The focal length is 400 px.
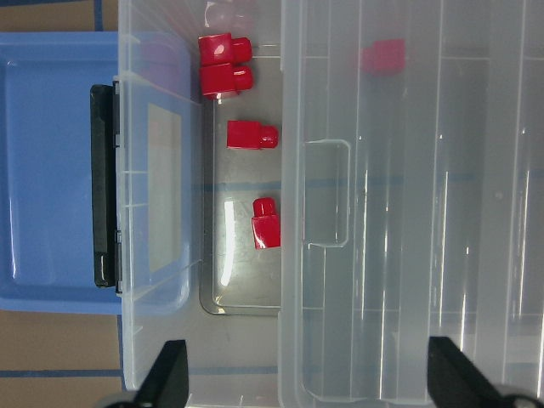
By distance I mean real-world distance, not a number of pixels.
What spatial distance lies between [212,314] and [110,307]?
123mm

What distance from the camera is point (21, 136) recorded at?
0.480 m

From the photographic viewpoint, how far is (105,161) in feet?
1.109

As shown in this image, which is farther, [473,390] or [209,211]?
[209,211]

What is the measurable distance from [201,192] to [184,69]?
0.140m

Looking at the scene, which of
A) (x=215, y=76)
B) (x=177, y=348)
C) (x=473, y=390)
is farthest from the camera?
(x=215, y=76)

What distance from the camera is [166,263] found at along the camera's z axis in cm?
38.6

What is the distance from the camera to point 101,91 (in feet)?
1.080

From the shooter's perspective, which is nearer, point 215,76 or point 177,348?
point 177,348

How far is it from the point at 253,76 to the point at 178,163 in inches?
5.25

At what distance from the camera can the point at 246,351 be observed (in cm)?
50.5

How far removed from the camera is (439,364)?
13.7 cm

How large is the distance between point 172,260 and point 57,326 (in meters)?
0.235

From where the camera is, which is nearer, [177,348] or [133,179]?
[177,348]

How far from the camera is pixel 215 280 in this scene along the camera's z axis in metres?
0.490

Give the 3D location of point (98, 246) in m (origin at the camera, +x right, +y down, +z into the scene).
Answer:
(-0.159, 0.038, 0.349)

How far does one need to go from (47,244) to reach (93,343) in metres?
0.141

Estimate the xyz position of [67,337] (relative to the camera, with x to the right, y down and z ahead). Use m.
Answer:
(-0.275, 0.174, 0.516)

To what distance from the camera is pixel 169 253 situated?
394 mm

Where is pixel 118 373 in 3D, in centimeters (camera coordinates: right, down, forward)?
(-21.1, 22.4, 52.2)

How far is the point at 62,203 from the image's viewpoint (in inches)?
19.34

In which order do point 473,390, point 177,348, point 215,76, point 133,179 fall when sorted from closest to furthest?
1. point 473,390
2. point 177,348
3. point 133,179
4. point 215,76

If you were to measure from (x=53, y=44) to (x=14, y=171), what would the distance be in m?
0.161
